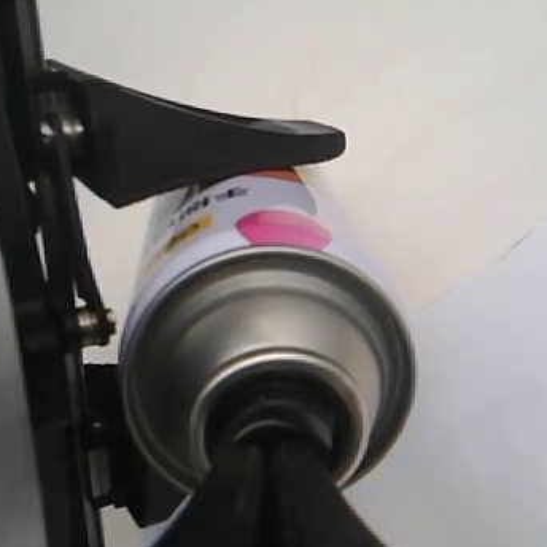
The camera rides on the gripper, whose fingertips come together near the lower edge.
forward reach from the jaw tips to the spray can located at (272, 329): 2.3 centimeters.
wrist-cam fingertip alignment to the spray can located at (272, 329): 0.2 centimeters to the right and 2.6 centimeters up.
